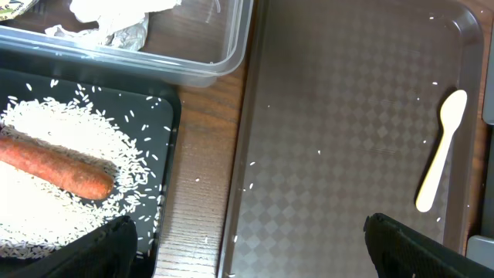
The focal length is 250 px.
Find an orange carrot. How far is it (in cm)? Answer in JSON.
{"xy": [58, 165], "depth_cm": 21.1}
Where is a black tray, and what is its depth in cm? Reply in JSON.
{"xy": [158, 116], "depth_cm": 25.2}
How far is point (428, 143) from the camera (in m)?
0.32
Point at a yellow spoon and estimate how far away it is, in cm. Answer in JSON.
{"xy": [441, 150], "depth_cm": 31.1}
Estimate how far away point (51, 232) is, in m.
0.23
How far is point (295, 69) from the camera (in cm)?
28.2
